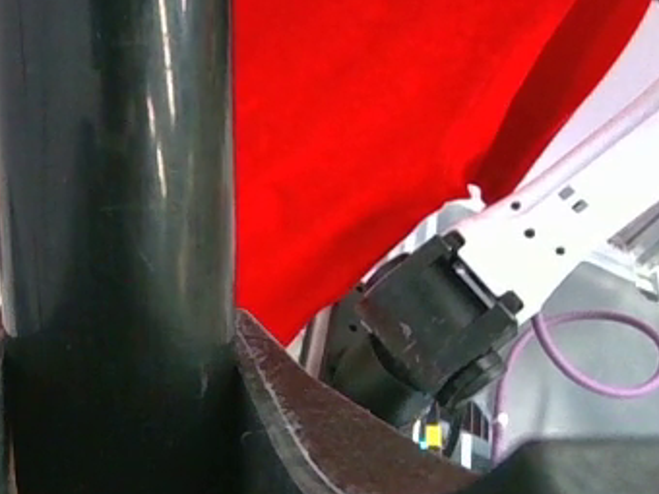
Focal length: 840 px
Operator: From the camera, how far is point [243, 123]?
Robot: ~0.57 m
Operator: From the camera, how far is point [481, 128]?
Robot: ~0.51 m
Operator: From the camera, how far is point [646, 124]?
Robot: ~0.49 m
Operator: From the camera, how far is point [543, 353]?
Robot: ~0.73 m
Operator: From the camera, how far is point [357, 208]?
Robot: ~0.55 m
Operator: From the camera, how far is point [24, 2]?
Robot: ~0.09 m
